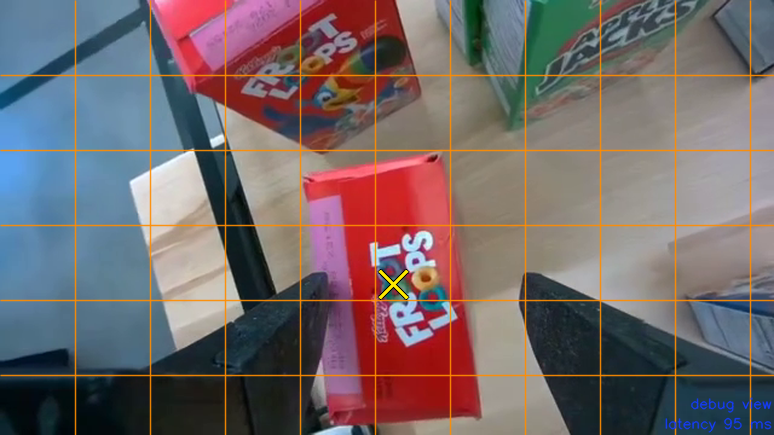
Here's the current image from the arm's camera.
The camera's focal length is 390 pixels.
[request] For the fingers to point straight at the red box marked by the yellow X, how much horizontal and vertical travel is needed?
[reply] Left by 0.009m, then up by 0.001m.
